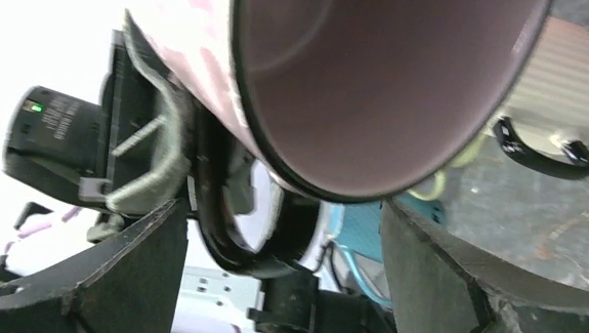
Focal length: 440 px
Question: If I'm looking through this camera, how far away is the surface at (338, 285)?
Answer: I'd say 66.7 centimeters.

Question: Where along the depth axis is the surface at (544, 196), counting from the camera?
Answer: Its depth is about 32.6 centimeters.

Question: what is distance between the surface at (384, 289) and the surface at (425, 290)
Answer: About 38.4 centimeters apart.

